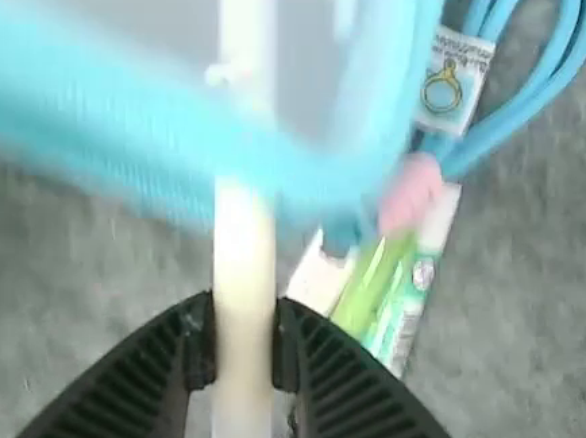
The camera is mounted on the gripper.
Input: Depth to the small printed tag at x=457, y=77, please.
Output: 200 millimetres
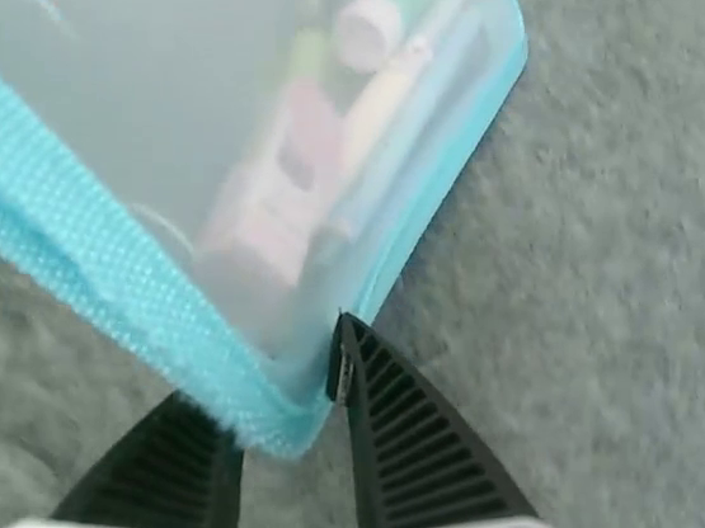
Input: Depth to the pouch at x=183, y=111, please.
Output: 163 millimetres
